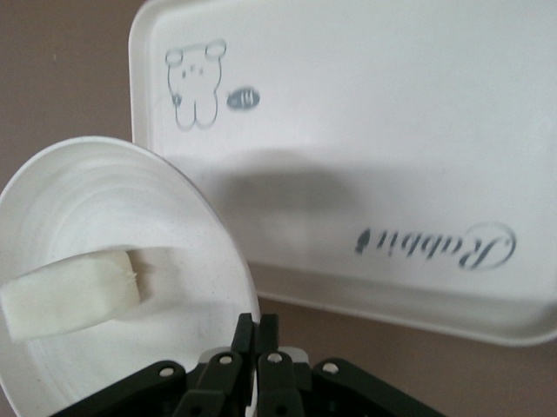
Depth estimate for the spot at column 70, row 313, please. around 188 millimeters
I'm trying to tell which is farther from the camera, the spot at column 323, row 162 or the spot at column 180, row 144. the spot at column 180, row 144
So how far away from us is the spot at column 58, row 195 in this picture? around 200 millimeters
Please verify whether the lens is less than 140 millimeters from the spot at column 406, row 120. no
what's the real distance the spot at column 459, row 46 to the spot at column 58, row 195 around 244 millimeters
How far into the scene is the spot at column 459, row 46, counting from the camera? around 182 millimeters
Depth to the spot at column 15, row 239, please. around 205 millimeters
